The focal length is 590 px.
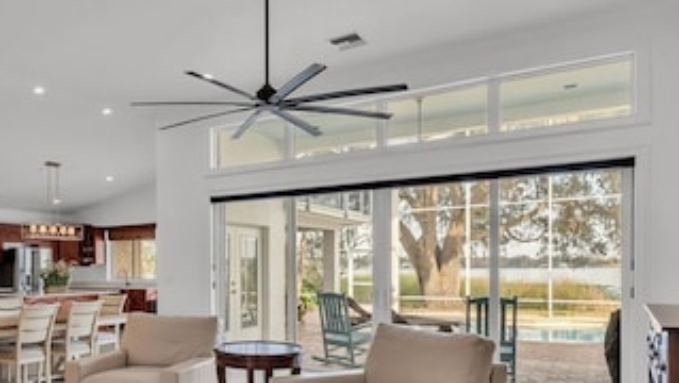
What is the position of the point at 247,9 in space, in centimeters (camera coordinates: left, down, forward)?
(76, -142, 479)

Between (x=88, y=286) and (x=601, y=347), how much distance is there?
9596 millimetres

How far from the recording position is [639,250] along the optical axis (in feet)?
17.5

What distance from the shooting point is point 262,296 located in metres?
7.21

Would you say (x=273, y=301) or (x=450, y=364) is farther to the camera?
(x=273, y=301)

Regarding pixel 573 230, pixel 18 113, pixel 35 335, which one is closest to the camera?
pixel 35 335

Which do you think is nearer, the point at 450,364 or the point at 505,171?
the point at 450,364

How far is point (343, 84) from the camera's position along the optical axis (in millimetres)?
6556

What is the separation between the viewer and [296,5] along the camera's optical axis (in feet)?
15.9

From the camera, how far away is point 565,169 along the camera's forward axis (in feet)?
18.4

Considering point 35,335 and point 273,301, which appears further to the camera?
point 273,301

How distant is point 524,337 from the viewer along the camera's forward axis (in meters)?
5.78

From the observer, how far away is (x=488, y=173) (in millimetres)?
5830

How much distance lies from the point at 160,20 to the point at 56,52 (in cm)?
120

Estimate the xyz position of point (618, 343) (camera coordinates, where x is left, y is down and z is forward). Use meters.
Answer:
(-2.27, 1.32, 5.48)

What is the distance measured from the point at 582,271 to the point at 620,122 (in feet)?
4.13

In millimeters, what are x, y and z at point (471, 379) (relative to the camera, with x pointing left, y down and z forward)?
(-664, 997, 3216)

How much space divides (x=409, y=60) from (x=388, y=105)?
1.53ft

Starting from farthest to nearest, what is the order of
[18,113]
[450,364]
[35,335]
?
[18,113]
[35,335]
[450,364]

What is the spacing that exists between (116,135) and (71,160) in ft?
4.33

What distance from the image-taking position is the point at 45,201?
35.3ft

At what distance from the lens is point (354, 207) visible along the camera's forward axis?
21.7 feet

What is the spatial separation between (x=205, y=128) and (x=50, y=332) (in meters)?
3.16
